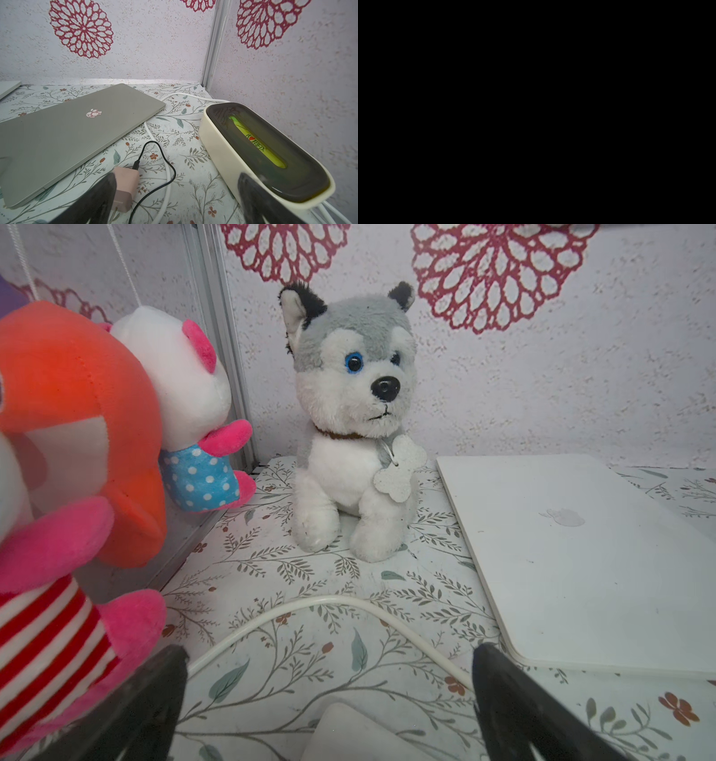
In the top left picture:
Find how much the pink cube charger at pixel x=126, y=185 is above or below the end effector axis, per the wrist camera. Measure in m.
down 0.079 metres

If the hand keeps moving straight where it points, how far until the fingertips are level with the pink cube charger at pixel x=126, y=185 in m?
0.049 metres

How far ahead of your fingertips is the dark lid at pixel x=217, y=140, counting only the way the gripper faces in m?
0.111 metres

